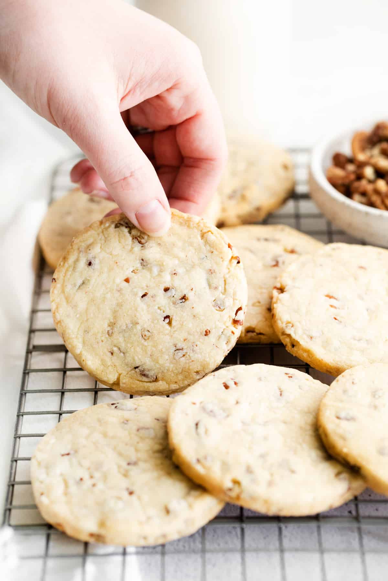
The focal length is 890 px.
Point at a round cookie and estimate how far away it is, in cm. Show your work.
Pixel: (150, 302)
Edge pixels: (52, 310), (246, 296)
Apparent span = sqrt((246 - 52)^2 + (310 - 296)^2) = 195 px
Real span: about 8.1 cm
Depth = focal length * real span / apparent span = 890 * 8.1 / 195 = 37.0 cm
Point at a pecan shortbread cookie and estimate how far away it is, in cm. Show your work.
Pixel: (258, 440)
Edge pixels: (181, 395), (352, 496)
Apparent span = sqrt((352 - 181)^2 + (496 - 395)^2) = 199 px
Real span: about 7.3 cm
Depth = focal length * real span / apparent span = 890 * 7.3 / 199 = 32.6 cm
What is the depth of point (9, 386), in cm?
39.2
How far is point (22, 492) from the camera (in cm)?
35.2
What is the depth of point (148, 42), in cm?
37.2
